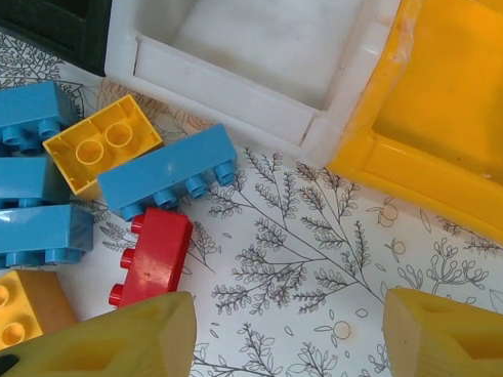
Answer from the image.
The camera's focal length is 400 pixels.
> If the red block at (154, 264) had been mistakenly moved to exactly where the orange-yellow brick at (22, 306) is, which way would it need to go back in the image, right or left?
[1] left
[2] right
2
> Horizontally in the camera view, the space between the orange-yellow brick at (22, 306) and the long blue brick at (181, 168) lies on which side of the long blue brick at (181, 168), right or left?
[1] right
[2] left
2
> In the camera image, with column numbers increasing leftward, does the long blue brick at (181, 168) have a larger or smaller column number than the gripper?
[1] larger
[2] smaller
1
